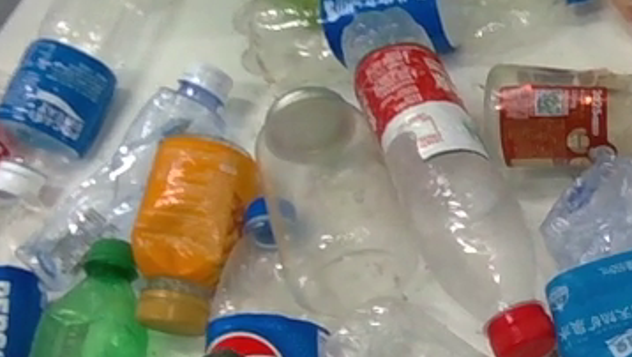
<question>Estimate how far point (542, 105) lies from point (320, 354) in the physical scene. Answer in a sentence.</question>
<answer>I get 6.8 in.</answer>
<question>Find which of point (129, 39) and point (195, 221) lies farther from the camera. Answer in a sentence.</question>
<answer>It's point (129, 39).</answer>
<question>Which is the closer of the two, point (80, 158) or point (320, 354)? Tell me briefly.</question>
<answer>Point (320, 354), by the look of it.</answer>
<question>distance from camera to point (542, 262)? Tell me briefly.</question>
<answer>15.2 in, roughly.</answer>
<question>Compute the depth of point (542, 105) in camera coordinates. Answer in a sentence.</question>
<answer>Point (542, 105) sits about 14.9 in away.</answer>
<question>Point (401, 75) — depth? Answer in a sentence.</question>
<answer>That's 16.5 in.</answer>
